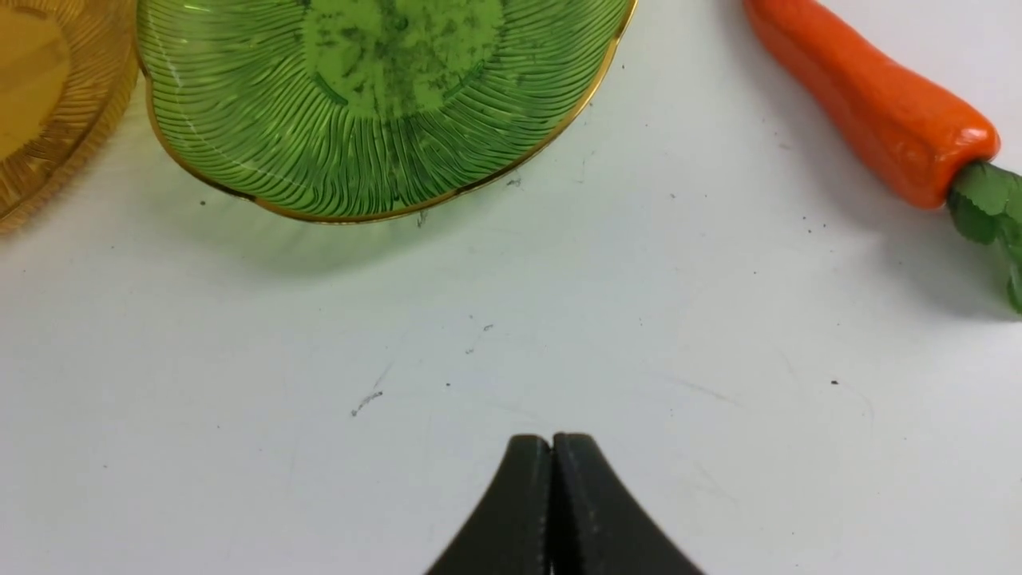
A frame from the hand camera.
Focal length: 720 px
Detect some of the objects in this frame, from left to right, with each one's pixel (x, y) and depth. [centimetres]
1. amber glass bowl: [69, 68], 38.8 cm
2. green glass bowl: [331, 111], 36.5 cm
3. orange toy carrot: [915, 134], 27.4 cm

